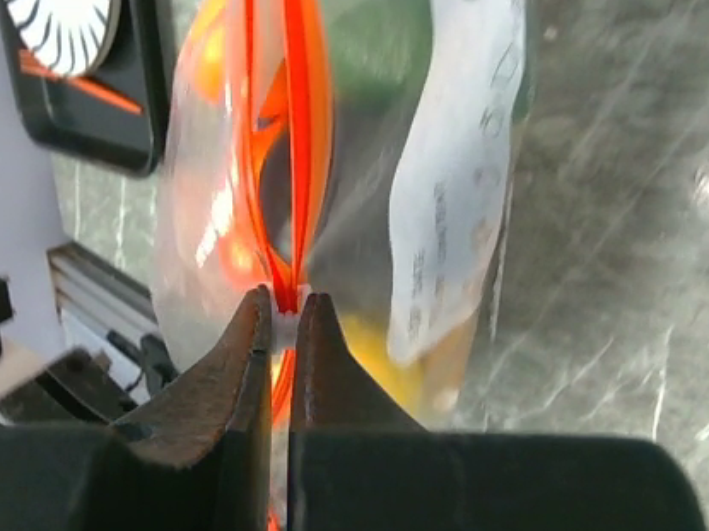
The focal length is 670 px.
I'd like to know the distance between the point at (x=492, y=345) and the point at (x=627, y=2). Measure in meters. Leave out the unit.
0.170

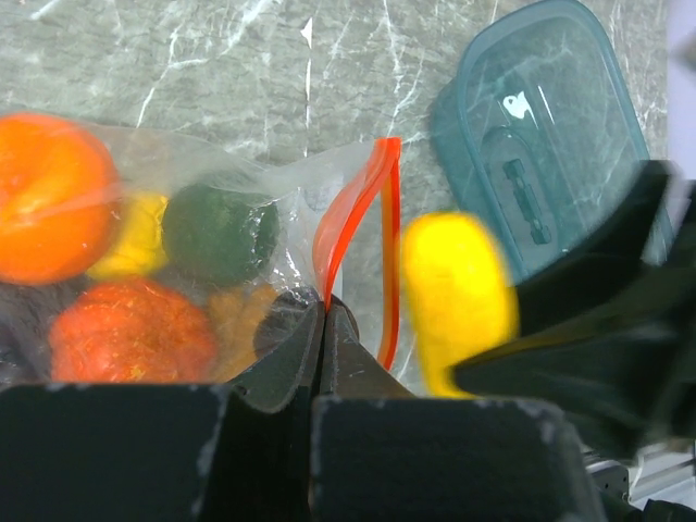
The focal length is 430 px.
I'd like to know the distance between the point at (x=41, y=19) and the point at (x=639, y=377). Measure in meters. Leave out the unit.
0.384

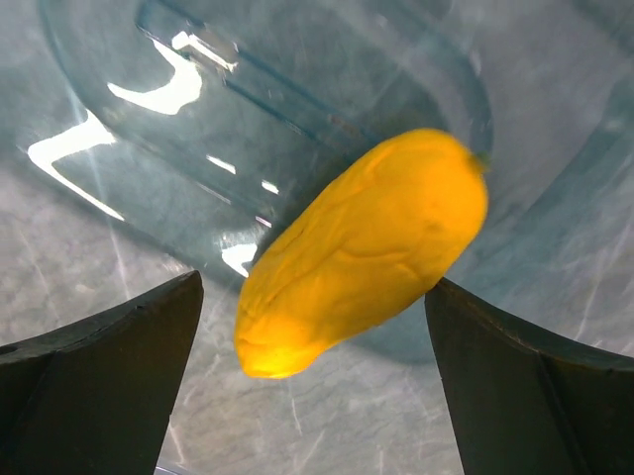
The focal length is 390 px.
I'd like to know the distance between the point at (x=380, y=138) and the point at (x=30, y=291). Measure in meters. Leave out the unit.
0.183

